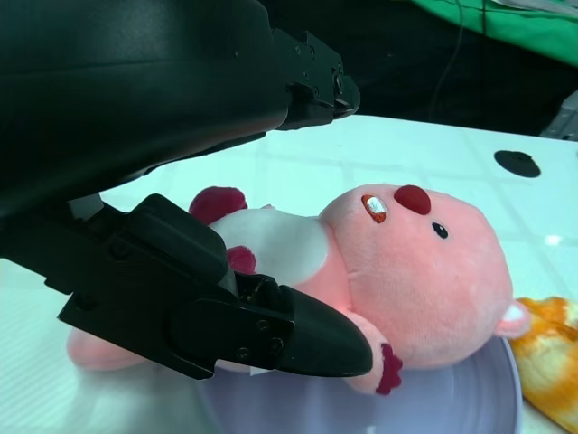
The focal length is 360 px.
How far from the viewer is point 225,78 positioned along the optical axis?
7.0 cm

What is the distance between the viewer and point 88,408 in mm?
193

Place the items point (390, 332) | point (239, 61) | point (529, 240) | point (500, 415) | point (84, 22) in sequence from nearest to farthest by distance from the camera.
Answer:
1. point (84, 22)
2. point (239, 61)
3. point (390, 332)
4. point (500, 415)
5. point (529, 240)

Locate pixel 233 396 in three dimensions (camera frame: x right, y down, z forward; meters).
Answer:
(-0.033, 0.096, 0.192)

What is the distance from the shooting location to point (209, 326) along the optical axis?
0.290ft

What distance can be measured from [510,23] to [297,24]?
0.394 meters

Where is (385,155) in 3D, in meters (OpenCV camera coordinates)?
(0.108, -0.073, 0.423)

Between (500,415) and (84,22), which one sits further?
(500,415)

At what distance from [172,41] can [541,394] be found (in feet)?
0.844

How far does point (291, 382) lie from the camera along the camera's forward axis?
0.671ft

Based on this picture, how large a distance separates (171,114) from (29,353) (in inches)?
8.74

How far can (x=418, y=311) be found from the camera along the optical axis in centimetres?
14.6

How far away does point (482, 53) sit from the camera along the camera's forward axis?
2.240ft

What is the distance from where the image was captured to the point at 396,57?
693mm

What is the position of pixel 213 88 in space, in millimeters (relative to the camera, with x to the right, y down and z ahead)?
(-15, -24, 67)

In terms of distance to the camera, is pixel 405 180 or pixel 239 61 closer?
pixel 239 61

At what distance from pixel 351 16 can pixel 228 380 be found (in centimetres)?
66.8

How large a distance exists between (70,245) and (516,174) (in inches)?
18.95

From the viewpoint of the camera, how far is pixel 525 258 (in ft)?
1.068

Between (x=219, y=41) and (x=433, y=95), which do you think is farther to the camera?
(x=433, y=95)

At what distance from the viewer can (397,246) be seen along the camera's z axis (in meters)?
0.152

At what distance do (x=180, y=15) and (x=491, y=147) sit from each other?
0.501 meters

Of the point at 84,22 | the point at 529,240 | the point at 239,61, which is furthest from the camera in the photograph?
the point at 529,240
